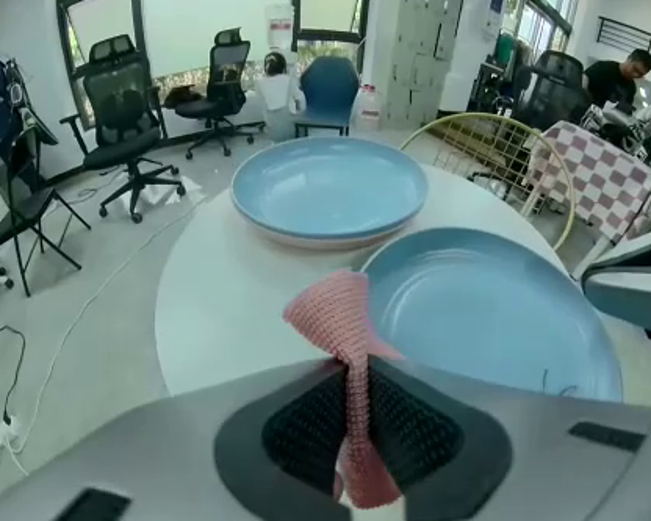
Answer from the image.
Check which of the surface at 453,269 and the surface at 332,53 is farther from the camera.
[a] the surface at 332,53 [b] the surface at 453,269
[a]
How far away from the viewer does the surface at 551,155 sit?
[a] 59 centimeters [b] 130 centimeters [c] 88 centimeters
[c]
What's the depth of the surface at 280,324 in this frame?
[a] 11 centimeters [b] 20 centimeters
[b]
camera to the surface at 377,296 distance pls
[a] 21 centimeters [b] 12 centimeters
[a]
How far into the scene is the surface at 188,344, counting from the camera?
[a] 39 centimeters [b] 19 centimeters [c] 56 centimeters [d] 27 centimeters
[b]
